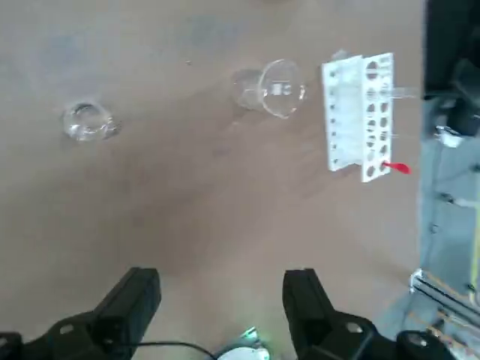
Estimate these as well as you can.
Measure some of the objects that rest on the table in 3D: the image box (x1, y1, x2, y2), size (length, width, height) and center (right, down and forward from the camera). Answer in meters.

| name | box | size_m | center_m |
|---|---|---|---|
| clear plastic cup | [232, 59, 305, 118] | [0.080, 0.075, 0.101] | [0.040, -0.143, 0.454] |
| white test tube rack | [322, 53, 394, 182] | [0.218, 0.088, 0.100] | [0.231, -0.121, 0.560] |

